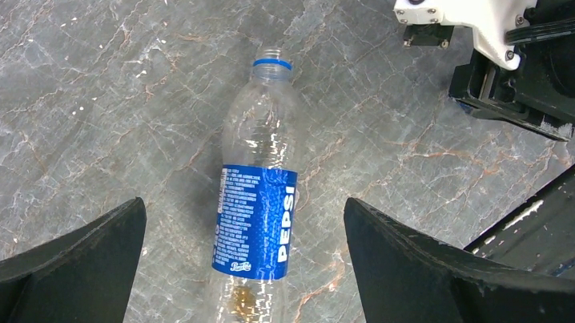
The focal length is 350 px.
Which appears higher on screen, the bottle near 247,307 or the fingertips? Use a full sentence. The fingertips are higher in the picture.
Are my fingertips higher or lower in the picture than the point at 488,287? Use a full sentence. In the picture, the fingertips appear higher than the point at 488,287.
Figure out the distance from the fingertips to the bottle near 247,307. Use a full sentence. From the end effector fingertips to the bottle near 247,307 it is 0.118 m.
